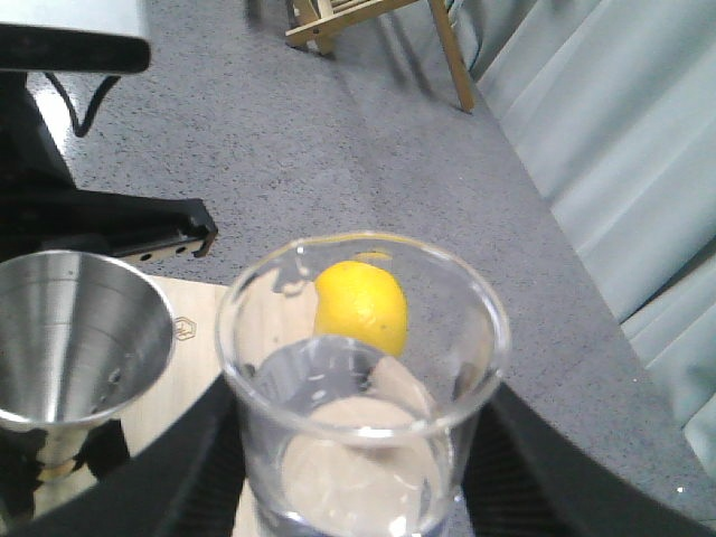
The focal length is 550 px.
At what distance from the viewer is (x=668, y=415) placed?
51.9 centimetres

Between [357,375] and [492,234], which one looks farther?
[492,234]

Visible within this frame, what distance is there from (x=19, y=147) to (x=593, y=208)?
625mm

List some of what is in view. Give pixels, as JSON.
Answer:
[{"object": "clear glass beaker", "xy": [364, 420]}]

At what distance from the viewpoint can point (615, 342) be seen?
0.563 m

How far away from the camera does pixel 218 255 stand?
16.06 inches

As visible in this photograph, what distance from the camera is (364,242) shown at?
5.86 inches

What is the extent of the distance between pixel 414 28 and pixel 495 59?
176mm

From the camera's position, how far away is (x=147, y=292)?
13.8cm

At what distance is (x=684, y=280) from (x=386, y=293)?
520mm

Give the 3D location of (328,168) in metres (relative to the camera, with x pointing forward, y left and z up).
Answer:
(0.552, 0.034, 0.089)

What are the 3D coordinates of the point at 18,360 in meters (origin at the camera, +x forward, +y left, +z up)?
(0.136, 0.085, -0.026)

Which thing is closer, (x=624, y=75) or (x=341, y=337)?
(x=341, y=337)

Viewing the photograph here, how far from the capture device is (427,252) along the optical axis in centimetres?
16.9

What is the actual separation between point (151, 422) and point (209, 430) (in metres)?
0.222

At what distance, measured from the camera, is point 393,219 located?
1.769ft

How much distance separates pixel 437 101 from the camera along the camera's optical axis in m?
0.791

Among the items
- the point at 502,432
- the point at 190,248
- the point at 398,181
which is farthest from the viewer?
the point at 398,181
